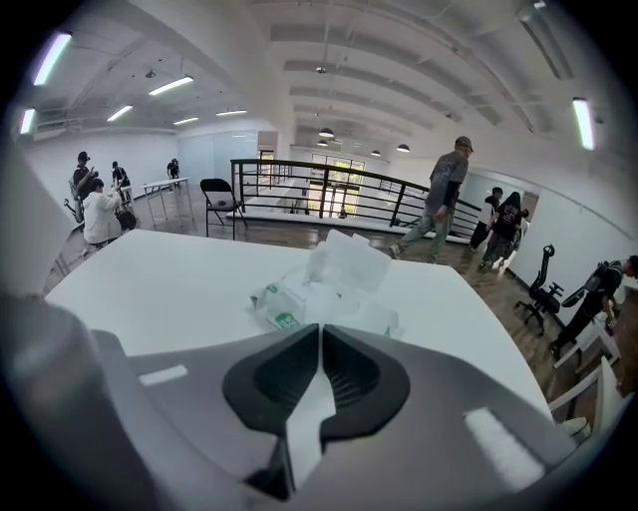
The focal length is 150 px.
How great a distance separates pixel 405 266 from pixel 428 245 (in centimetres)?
286.6

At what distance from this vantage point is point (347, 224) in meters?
2.626

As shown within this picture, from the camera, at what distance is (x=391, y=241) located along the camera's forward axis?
2448mm

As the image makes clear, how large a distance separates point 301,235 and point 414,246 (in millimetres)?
1944

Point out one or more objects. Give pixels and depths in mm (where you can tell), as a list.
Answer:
- crumpled wipe (343, 262): 180 mm
- small green label (288, 320)
- wipe pack (322, 298)

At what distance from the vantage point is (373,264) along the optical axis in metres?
0.171

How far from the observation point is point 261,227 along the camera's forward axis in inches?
88.80

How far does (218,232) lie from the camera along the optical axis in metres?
1.971

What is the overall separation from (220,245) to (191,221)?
2858 mm

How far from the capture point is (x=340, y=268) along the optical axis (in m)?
0.181

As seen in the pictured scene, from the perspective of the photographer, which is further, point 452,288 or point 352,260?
point 452,288

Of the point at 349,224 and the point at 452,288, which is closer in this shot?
the point at 452,288

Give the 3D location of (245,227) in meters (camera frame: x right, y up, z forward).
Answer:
(-1.211, 0.371, 2.194)

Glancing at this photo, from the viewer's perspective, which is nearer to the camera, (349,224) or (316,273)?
(316,273)

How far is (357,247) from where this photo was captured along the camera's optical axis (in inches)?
6.83

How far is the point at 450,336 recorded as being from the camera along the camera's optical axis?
189 millimetres

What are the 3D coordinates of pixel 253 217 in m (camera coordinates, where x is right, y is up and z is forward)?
(-1.186, 0.577, 2.414)

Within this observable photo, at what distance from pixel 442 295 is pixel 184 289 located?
525 mm
